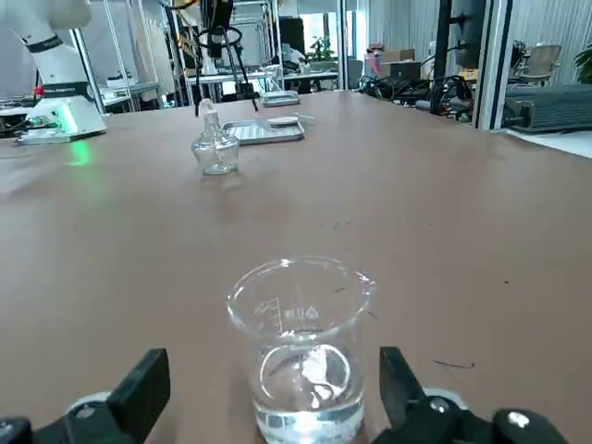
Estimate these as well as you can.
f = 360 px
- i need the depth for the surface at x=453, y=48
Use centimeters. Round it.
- 134 centimeters
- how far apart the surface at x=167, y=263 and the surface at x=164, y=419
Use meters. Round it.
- 0.17 meters
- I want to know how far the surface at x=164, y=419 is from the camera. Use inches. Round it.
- 7 inches
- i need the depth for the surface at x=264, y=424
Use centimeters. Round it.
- 16 centimeters
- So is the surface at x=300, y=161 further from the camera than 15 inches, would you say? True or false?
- True
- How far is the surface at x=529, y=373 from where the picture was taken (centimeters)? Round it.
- 19 centimeters
